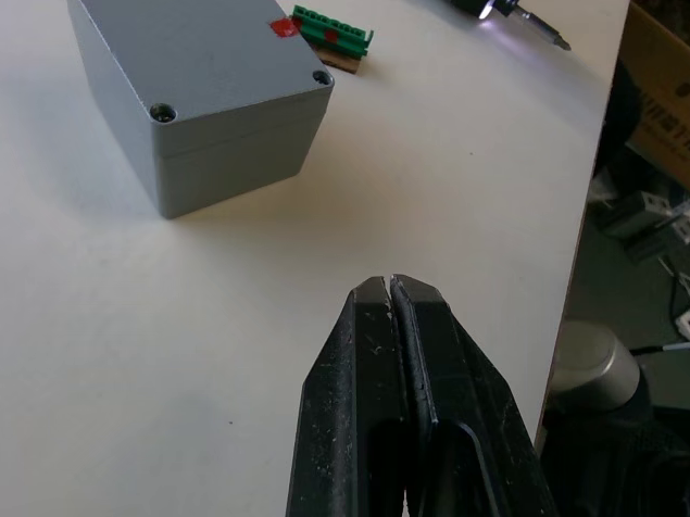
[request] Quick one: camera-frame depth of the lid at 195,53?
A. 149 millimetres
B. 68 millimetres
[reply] A. 149 millimetres
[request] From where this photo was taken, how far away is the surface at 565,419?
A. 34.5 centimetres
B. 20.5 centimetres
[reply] A. 34.5 centimetres
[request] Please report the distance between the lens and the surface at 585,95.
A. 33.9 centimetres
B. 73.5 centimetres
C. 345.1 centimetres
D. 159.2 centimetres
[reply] A. 33.9 centimetres
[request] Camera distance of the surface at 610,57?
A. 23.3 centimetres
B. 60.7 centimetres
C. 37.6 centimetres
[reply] C. 37.6 centimetres
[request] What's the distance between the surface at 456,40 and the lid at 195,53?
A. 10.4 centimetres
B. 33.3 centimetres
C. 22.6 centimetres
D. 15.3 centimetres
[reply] C. 22.6 centimetres
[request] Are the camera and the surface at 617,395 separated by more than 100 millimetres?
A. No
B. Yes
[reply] B. Yes
